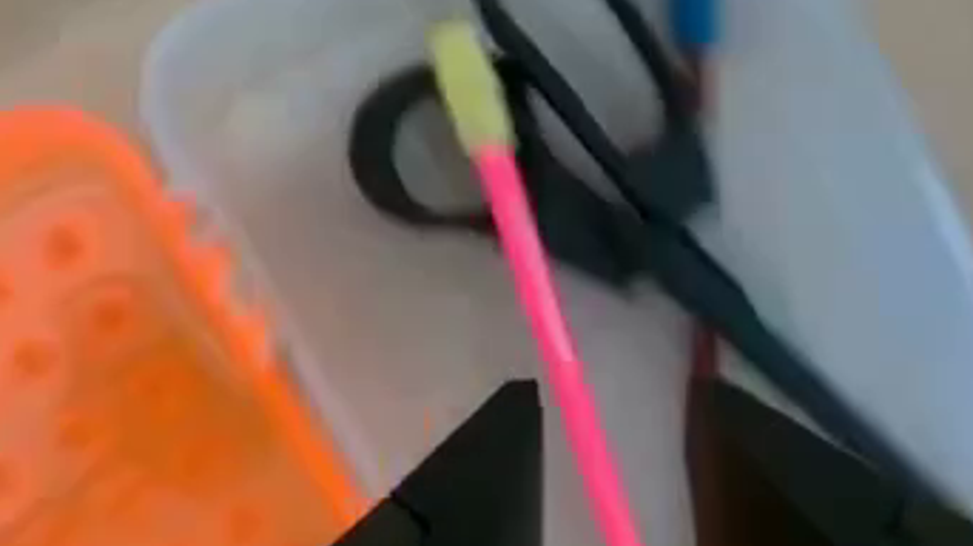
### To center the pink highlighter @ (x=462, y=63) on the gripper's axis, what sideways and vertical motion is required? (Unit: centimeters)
2.2 centimetres to the left, 2.7 centimetres up

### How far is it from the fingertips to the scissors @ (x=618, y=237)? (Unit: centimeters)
Around 9.5 centimetres

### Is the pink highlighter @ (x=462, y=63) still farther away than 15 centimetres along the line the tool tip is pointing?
No

